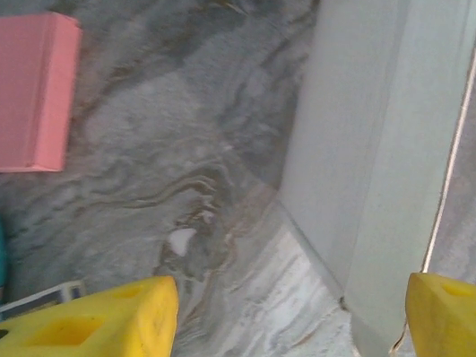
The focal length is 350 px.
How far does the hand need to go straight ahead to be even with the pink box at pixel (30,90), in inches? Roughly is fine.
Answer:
8 in
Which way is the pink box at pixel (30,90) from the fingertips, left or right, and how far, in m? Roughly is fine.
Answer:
left: 0.20 m
